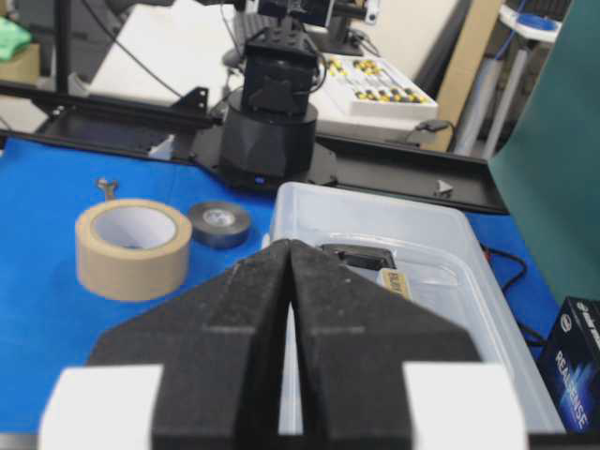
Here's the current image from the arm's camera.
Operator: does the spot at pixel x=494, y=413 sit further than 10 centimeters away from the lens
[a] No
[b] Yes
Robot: a
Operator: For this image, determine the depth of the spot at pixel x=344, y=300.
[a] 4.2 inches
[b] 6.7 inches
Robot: a
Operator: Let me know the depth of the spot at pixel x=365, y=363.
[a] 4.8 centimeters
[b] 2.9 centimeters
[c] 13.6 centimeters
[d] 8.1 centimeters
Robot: d
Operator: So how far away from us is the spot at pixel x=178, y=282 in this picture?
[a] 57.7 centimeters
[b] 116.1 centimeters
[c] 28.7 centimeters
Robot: a
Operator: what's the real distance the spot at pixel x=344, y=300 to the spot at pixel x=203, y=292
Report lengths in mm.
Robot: 26 millimeters
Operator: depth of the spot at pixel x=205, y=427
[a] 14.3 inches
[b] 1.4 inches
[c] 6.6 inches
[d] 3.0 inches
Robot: d
